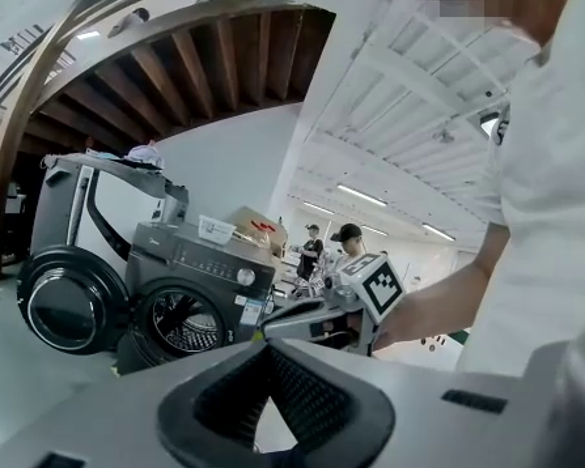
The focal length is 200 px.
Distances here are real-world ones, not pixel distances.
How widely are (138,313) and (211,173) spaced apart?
170.4cm

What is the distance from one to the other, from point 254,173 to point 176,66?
4.205 feet

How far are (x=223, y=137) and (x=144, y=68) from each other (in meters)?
1.121

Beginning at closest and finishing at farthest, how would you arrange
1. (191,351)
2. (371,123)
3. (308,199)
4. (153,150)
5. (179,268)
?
(179,268)
(191,351)
(153,150)
(371,123)
(308,199)

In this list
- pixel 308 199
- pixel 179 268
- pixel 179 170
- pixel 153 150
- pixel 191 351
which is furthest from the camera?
pixel 308 199

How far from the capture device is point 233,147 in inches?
79.59

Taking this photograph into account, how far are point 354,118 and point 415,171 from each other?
142.3 cm

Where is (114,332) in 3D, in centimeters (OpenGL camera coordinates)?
(-71.6, -41.3, -56.1)

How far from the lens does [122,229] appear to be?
0.767 metres

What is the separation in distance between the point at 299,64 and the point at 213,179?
1.468m

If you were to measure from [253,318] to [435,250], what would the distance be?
5.729 metres

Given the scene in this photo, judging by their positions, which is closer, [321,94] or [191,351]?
[191,351]

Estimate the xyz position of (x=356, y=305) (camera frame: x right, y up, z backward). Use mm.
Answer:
(82, -89, -240)

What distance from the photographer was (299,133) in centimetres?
233.1

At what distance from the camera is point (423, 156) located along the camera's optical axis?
2413 millimetres

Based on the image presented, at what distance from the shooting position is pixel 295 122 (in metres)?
2.159

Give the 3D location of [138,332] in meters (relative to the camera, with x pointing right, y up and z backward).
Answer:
(-0.667, -0.443, -0.653)

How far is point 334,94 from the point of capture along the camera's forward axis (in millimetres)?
1631

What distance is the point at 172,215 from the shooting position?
150.8cm

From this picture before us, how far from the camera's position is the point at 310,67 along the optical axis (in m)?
1.592

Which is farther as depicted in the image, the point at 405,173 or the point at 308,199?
the point at 308,199

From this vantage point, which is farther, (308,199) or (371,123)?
(308,199)

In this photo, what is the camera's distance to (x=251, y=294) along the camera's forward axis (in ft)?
2.362
